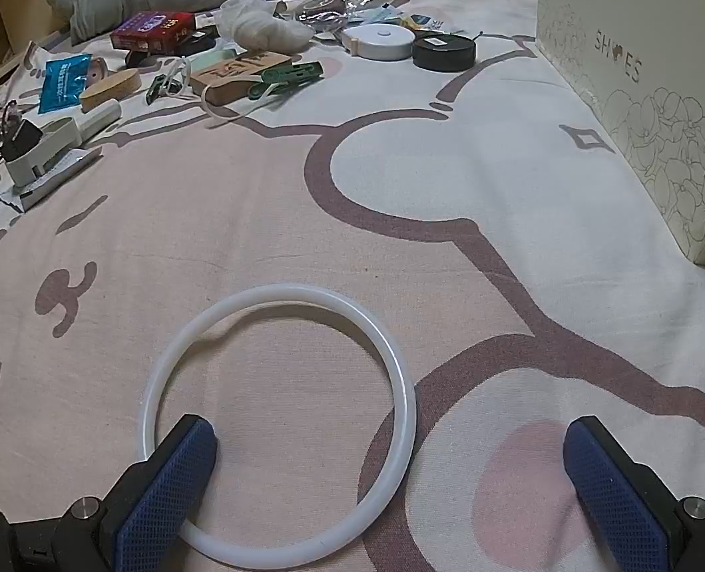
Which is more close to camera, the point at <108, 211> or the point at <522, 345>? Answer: point at <522, 345>
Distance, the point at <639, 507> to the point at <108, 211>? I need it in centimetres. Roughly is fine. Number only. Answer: 23
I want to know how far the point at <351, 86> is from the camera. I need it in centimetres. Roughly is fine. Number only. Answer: 25
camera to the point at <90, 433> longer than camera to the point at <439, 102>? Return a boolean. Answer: false
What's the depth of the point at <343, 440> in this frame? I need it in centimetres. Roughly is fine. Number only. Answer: 10
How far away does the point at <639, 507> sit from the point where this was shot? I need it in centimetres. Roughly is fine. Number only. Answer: 6
